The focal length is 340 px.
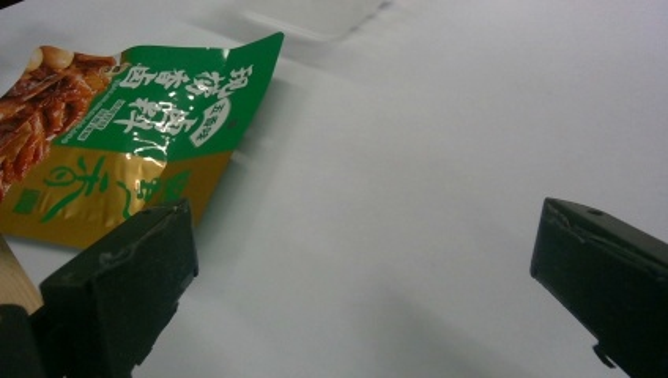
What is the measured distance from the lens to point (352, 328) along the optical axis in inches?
5.68

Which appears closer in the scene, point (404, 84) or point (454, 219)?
point (454, 219)

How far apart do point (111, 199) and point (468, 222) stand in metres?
0.190

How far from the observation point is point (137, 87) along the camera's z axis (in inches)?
9.29

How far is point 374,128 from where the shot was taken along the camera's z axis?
21.4 centimetres

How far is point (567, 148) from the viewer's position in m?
0.189

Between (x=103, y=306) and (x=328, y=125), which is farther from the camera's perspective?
(x=328, y=125)

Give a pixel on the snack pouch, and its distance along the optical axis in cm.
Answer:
(134,118), 21.6 cm

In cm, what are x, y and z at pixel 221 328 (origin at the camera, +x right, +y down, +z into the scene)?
(-4.9, 6.1, 14.9)

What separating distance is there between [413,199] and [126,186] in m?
0.158

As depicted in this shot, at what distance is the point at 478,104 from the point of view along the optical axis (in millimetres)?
217

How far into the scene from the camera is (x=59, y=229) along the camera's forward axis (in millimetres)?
183

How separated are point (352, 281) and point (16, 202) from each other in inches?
7.83

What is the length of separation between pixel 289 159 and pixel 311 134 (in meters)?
0.024

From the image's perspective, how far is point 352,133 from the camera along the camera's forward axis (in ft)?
0.700

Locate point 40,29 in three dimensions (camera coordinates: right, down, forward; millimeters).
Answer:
(-302, -165, 351)

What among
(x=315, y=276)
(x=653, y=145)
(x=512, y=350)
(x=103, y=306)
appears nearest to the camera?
(x=103, y=306)

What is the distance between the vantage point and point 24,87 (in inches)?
10.59
